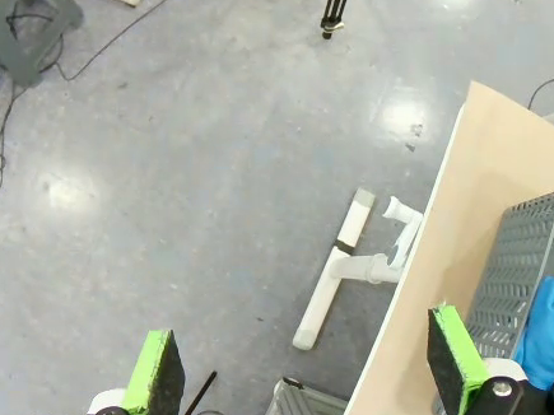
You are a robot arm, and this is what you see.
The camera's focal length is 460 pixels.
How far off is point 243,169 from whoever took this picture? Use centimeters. 139.4
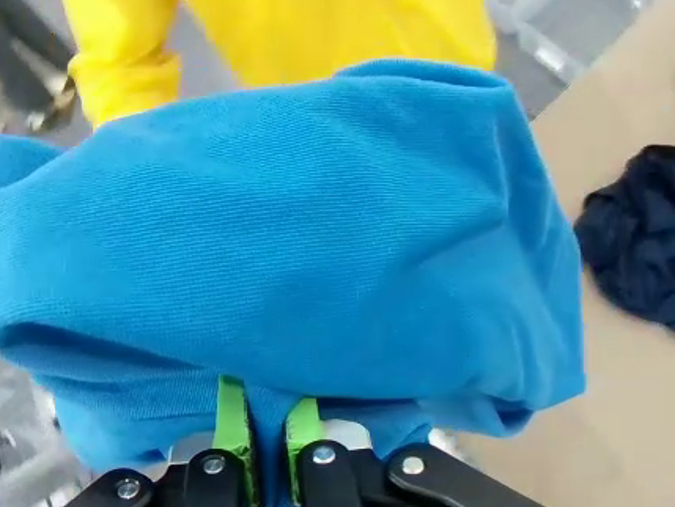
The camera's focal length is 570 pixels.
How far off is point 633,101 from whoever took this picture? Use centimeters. 73.0
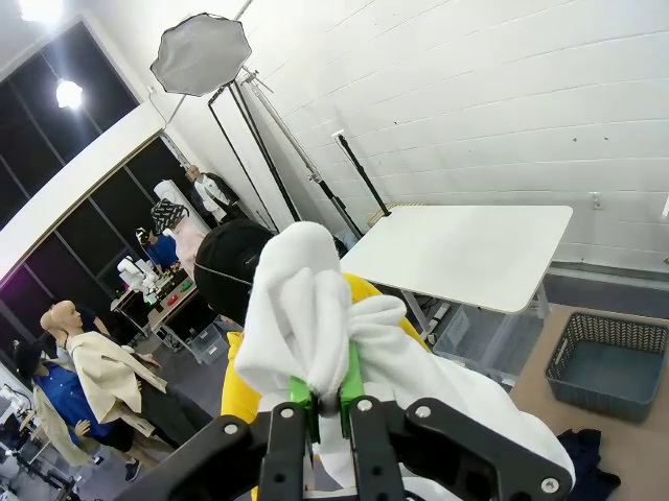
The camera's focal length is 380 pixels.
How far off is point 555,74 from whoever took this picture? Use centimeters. 139.7
